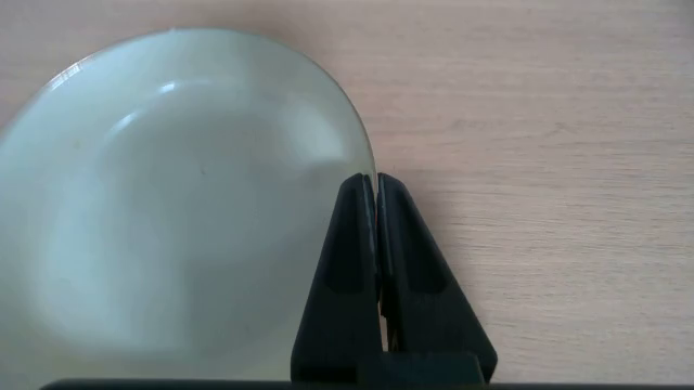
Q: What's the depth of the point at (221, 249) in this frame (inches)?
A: 6.0
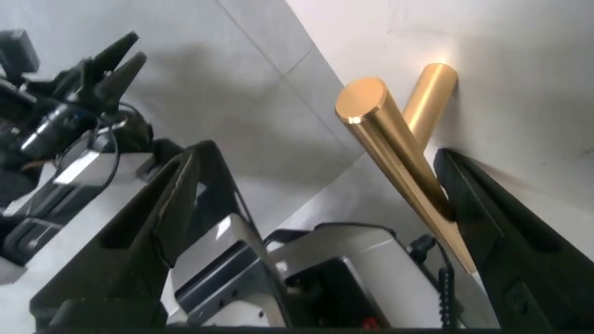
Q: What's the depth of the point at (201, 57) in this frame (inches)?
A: 22.4
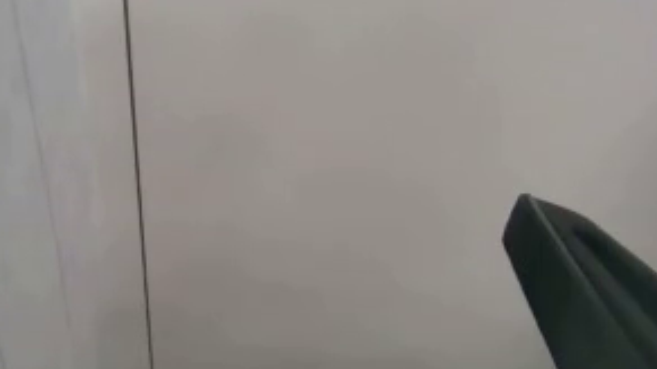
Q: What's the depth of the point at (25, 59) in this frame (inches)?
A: 13.0
